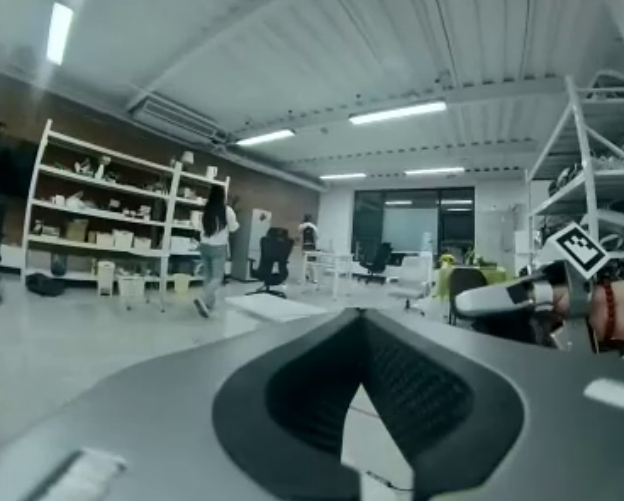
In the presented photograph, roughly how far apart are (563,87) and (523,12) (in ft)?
3.87

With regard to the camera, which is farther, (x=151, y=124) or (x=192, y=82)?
(x=151, y=124)

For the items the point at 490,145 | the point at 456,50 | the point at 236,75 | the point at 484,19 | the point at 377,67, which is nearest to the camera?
the point at 484,19

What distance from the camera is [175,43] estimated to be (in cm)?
199.8

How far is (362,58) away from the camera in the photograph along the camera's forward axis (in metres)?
2.03

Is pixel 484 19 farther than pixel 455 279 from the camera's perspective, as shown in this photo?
No

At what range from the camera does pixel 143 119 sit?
3473 mm

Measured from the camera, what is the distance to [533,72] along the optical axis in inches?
61.96

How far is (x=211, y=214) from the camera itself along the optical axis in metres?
2.90

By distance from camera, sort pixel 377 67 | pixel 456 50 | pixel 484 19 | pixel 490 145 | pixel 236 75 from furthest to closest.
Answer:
pixel 490 145 > pixel 236 75 > pixel 377 67 > pixel 456 50 > pixel 484 19

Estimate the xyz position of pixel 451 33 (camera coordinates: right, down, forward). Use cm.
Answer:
(114.2, -179.7, 143.9)

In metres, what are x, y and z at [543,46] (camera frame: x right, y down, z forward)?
(2.031, -1.721, 1.217)

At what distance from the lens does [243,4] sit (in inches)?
58.32

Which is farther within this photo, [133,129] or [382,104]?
[133,129]

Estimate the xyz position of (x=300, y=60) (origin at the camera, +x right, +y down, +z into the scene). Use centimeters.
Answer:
(-18.1, -192.5, 218.4)

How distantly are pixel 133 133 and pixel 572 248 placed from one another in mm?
4989

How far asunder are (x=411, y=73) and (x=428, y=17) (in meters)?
0.81

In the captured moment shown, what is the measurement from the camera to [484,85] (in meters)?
2.00

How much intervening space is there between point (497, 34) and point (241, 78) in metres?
2.82

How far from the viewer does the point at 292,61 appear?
7.333 ft

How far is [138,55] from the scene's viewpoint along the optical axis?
85.40 inches

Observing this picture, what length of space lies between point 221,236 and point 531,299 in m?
3.04

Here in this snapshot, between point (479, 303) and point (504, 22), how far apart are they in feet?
8.00
